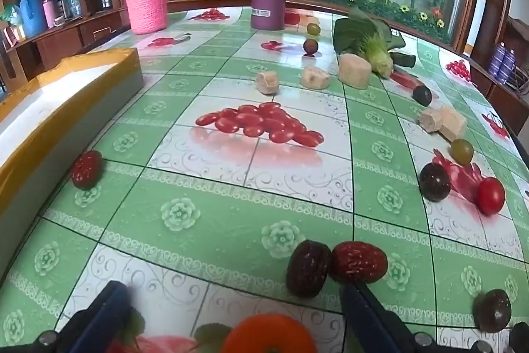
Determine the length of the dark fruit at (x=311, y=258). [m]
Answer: Roughly 0.026 m.
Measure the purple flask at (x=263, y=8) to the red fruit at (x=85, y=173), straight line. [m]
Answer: Roughly 0.410 m in a straight line.
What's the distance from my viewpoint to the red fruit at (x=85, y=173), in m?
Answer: That's 0.143 m.
